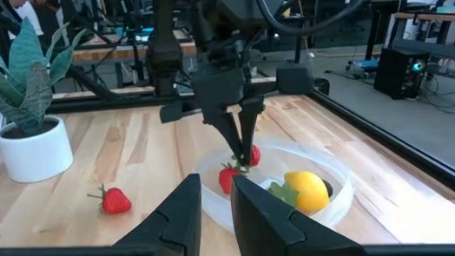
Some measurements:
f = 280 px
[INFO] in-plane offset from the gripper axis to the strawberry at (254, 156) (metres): right: 0.066, down: 0.097
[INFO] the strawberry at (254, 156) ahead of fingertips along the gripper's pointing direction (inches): 9.6
